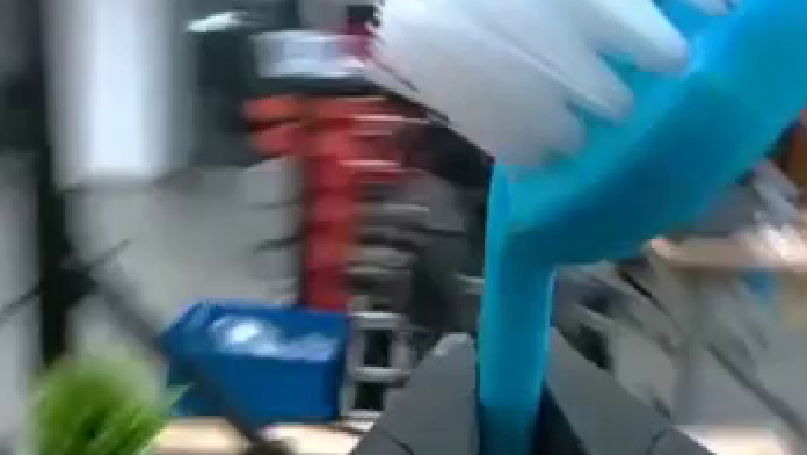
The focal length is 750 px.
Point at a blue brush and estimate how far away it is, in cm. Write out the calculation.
Pixel: (629, 128)
Opposite edges: (383, 18), (699, 213)
Size in pixels = sqrt((699 - 383)^2 + (213 - 18)^2) = 371 px
Physical size ≈ 3.8 cm
Depth = focal length * physical size / size in pixels = 750 * 3.8 / 371 = 7.7 cm
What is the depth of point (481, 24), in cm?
7.3
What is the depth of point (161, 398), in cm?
63.4
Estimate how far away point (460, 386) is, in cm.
8.6
